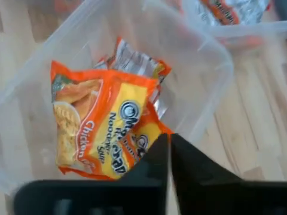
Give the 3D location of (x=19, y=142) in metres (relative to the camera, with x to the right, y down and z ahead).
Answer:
(-0.187, 0.053, 0.299)

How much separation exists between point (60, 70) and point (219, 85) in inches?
11.78

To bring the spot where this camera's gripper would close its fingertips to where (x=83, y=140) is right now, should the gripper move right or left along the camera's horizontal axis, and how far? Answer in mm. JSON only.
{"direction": "left", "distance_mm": 80}

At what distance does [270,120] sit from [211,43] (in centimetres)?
25.9

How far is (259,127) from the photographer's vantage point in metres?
0.38

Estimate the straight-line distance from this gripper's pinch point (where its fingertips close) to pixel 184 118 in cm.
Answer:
26.3

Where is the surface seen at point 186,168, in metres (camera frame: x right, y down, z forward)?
(0.016, 0.022, 0.070)

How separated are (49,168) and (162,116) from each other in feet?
0.66

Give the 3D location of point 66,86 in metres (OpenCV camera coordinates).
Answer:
(-0.085, -0.022, 0.217)

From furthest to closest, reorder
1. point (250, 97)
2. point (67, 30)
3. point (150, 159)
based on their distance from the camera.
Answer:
point (250, 97)
point (67, 30)
point (150, 159)

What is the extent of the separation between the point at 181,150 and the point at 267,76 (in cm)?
42.7

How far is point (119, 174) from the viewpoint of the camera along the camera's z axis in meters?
0.22

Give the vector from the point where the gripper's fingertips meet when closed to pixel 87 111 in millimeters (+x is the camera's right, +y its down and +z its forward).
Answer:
(-75, -14, 109)

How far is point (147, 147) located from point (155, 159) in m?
0.14

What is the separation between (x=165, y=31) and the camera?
259 mm

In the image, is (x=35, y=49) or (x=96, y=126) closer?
(x=96, y=126)

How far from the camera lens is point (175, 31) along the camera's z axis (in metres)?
0.25

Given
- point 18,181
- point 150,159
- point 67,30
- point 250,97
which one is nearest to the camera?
point 150,159

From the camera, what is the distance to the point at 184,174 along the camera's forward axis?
0.07m

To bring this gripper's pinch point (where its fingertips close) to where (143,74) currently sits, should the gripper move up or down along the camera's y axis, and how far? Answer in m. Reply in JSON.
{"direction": "up", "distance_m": 0.067}

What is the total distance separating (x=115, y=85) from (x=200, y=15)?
20.4cm

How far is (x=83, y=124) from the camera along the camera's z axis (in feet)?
0.71

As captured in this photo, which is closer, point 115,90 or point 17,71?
point 115,90

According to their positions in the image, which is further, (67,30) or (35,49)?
(35,49)

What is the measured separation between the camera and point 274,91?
1.348 ft

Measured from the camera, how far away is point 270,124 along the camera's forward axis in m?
0.39

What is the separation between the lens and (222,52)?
0.763 ft
